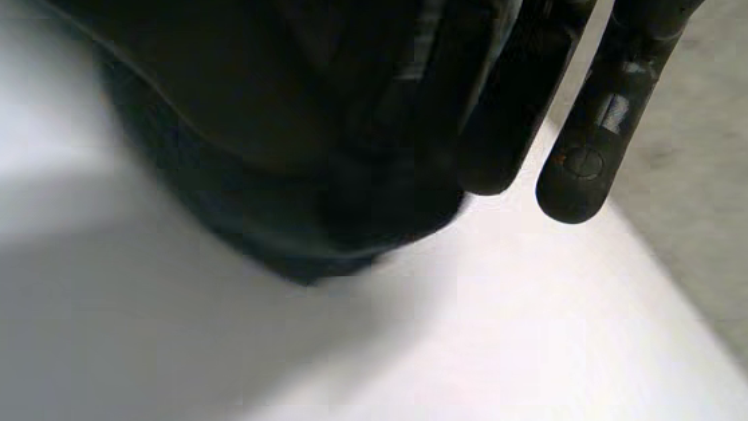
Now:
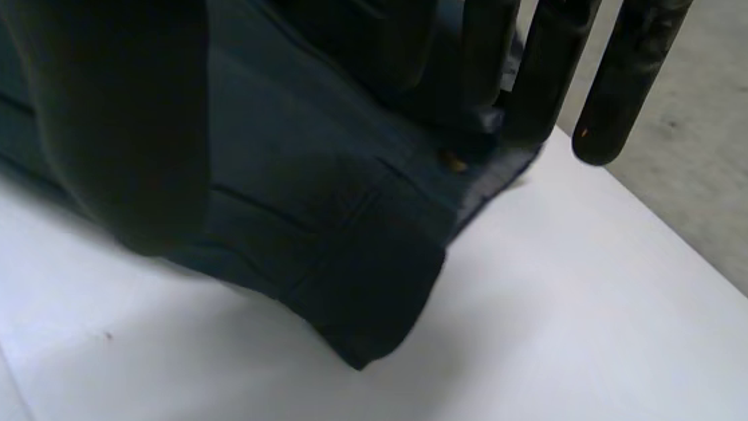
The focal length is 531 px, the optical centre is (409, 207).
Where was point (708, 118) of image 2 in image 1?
[696, 155]
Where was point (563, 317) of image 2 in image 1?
[593, 340]
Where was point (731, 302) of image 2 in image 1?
[690, 320]
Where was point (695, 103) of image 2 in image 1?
[687, 139]
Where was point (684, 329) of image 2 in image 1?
[665, 347]
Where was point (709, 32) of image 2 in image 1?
[713, 78]
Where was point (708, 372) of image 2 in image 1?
[684, 388]
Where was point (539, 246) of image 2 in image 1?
[566, 267]
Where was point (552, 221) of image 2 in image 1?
[570, 241]
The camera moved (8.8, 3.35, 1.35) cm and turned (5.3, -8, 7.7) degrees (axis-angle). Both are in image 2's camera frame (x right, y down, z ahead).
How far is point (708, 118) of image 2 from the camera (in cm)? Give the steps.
In image 1: (696, 155)
Lens distortion: small
With the camera's turn undone = (696, 155) rotated by (-5.3, 8, -7.7) degrees = (790, 155)
Disparity in x = 790 - 708 = 82 px
Pixels from centre = 790 - 409 = 381 px
Depth = (focal length * move right - pixels from centre * move ahead) / disparity = (531 * 8.8 - 381 * 1.35) / 82 = (4672.8 - 514.35) / 82 = 4158.45 / 82 = 50.7 cm
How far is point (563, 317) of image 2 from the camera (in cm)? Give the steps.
In image 1: (593, 340)
Lens distortion: small
With the camera's turn undone = (593, 340) rotated by (-5.3, 8, -7.7) degrees = (709, 370)
Disparity in x = 709 - 563 = 146 px
Pixels from centre = 709 - 409 = 300 px
Depth = (focal length * move right - pixels from centre * move ahead) / disparity = (531 * 8.8 - 300 * 1.35) / 146 = (4672.8 - 405) / 146 = 4267.8 / 146 = 29.2 cm
